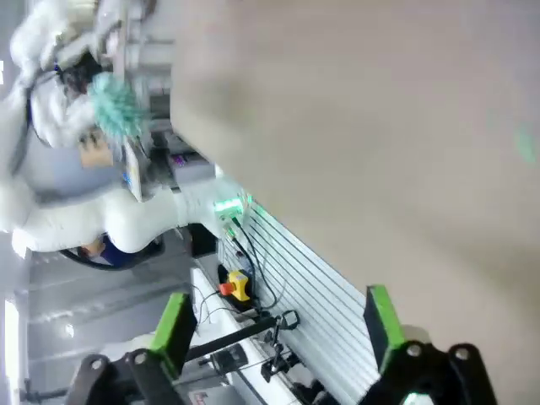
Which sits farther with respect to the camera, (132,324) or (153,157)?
(132,324)

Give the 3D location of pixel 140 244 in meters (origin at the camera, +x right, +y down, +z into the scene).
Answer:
(-0.337, 0.093, 0.739)

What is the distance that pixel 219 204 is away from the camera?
870mm

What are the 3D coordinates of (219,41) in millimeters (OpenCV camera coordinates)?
(-106, -348, 566)

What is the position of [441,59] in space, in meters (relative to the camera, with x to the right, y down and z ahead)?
(0.159, -0.139, 0.229)

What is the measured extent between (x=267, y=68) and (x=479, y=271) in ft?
1.345

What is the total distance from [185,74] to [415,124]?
683 millimetres

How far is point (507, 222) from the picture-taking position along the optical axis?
206mm

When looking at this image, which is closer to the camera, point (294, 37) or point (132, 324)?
point (294, 37)

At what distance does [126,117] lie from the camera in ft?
1.891

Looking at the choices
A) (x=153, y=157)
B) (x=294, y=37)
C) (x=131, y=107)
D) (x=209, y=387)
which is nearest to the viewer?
(x=294, y=37)

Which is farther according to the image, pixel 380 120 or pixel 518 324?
pixel 380 120

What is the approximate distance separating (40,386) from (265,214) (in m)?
3.343

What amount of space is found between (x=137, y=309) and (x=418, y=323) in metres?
3.667

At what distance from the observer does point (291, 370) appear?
77.2cm

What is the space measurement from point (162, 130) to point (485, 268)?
2393mm

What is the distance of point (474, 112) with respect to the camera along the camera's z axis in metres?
0.215

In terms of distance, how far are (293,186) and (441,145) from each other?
0.243 m

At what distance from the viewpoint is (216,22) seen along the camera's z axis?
1.862 feet

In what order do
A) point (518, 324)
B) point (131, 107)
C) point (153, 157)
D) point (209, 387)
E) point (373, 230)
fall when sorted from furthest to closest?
point (153, 157) > point (209, 387) > point (131, 107) > point (373, 230) > point (518, 324)

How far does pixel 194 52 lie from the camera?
68.6 centimetres

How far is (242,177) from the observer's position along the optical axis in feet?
1.918

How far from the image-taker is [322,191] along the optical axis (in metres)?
0.405
